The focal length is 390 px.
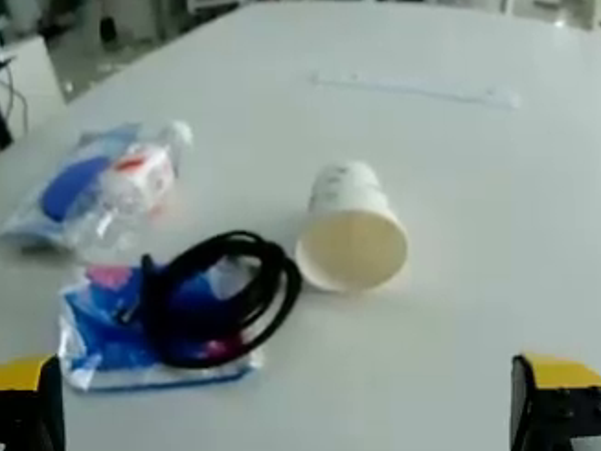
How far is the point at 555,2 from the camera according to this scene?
277.1cm

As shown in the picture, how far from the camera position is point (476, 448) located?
17.2 centimetres

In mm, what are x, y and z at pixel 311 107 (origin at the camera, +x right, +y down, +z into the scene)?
(14, -146, 468)

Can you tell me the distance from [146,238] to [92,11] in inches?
203.96

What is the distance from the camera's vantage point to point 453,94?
18.38 inches

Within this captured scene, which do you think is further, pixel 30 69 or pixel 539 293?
pixel 30 69

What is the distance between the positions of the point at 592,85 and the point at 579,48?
0.236 m

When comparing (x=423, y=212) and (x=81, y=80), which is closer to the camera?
(x=423, y=212)

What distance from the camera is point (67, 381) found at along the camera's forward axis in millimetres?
219

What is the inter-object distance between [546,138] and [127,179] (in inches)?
17.24

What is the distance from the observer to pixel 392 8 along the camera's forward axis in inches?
34.09

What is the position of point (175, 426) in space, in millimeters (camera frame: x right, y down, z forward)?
(-71, 119, 199)

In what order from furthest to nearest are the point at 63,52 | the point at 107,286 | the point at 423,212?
1. the point at 63,52
2. the point at 423,212
3. the point at 107,286

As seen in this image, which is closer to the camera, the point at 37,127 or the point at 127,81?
the point at 37,127

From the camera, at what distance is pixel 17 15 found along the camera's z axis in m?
3.438

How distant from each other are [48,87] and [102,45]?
2.896 metres

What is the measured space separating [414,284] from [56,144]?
0.517 meters

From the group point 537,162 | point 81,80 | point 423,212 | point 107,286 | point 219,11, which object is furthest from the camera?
point 81,80

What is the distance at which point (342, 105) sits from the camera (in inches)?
18.34

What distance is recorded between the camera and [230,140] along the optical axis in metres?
0.429

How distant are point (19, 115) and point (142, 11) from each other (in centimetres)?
271.1

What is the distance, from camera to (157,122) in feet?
1.614

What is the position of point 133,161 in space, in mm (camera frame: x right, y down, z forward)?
(-148, -55, 320)
